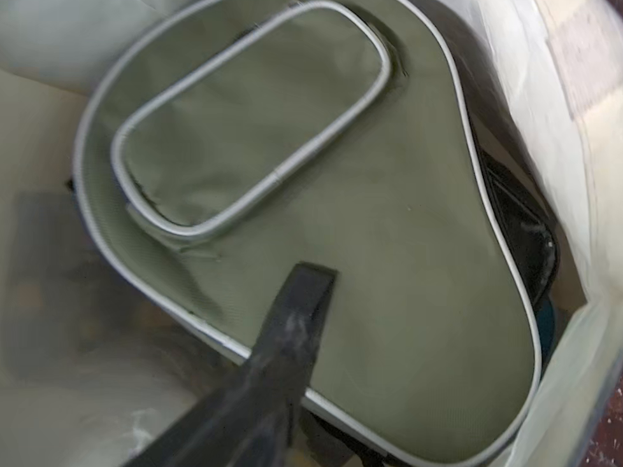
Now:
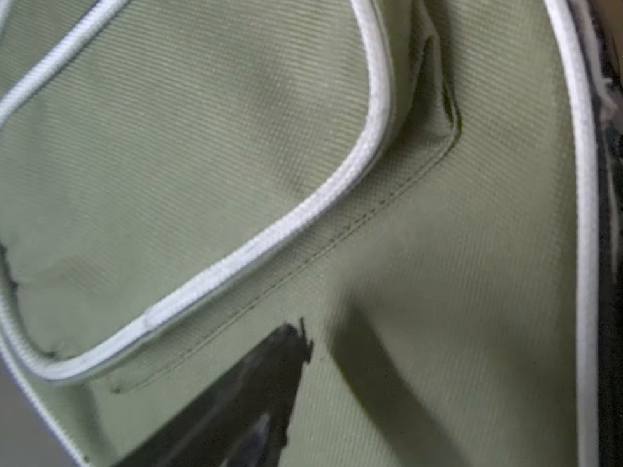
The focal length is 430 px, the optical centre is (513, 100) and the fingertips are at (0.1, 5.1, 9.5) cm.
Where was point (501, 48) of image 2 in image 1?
[422, 51]
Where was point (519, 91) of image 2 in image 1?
[431, 62]
